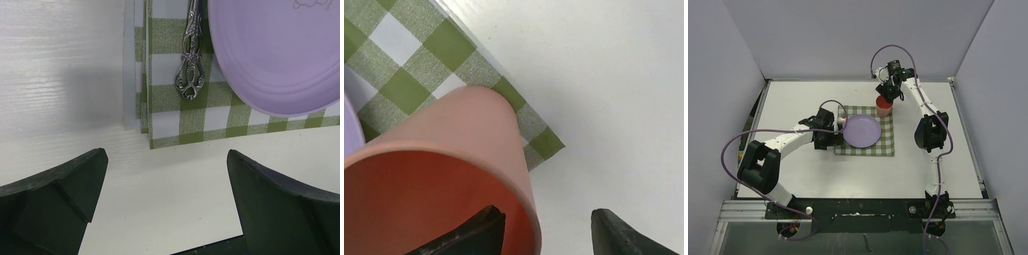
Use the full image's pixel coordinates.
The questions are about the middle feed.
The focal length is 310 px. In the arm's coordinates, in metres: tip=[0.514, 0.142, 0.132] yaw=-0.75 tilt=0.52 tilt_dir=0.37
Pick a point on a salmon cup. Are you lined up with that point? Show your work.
Salmon cup: pixel (421, 197)
Spot straight below the gripper: (517, 145)
Gap right in the image: about -0.065 m
Gap up in the image: about -0.008 m
Image right, in the arm's axes = (cos(yaw), sin(yaw)) = (cos(-0.75), sin(-0.75)) = (0.732, -0.682)
Image up, in the arm's axes = (-sin(yaw), cos(yaw)) = (0.682, 0.732)
Move = gap right * image right + gap up * image up = -0.065 * (0.732, -0.682) + (-0.008) * (0.682, 0.732) = (-0.053, 0.038) m
New position = tip + move = (0.514, 0.142) + (-0.053, 0.038) = (0.461, 0.180) m
Distance to move = sqrt((-0.053)^2 + 0.038^2) = 0.065 m
Lined up (within 0.02 m)? 0.065 >= 0.02, so no
